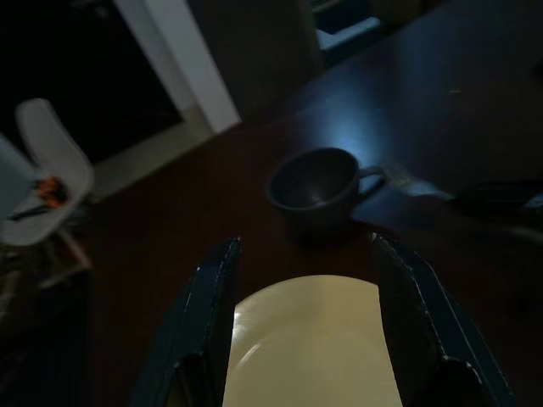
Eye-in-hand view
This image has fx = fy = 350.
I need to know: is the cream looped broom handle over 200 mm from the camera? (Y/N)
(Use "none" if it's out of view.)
none
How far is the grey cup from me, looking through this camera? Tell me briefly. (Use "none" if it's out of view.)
371 mm from the camera.
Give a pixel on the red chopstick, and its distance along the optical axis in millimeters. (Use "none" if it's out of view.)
none
